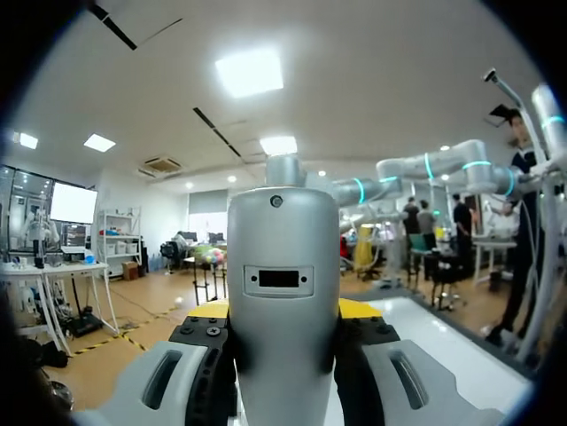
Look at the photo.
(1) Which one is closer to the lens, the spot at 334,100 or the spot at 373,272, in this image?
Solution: The spot at 334,100
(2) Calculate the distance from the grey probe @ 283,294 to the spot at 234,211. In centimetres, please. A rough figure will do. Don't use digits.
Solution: Four centimetres
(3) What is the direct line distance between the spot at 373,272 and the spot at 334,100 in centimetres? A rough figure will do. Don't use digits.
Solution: Three hundred forty-eight centimetres
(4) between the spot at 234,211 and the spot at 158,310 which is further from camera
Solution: The spot at 158,310
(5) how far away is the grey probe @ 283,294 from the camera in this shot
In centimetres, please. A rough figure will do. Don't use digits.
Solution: Seven centimetres
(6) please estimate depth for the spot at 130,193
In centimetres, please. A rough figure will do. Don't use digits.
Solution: Three hundred fifty centimetres
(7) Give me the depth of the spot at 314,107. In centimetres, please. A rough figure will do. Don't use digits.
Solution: Two hundred eighteen centimetres
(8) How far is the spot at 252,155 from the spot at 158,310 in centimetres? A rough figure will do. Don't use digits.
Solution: Three hundred twenty-seven centimetres
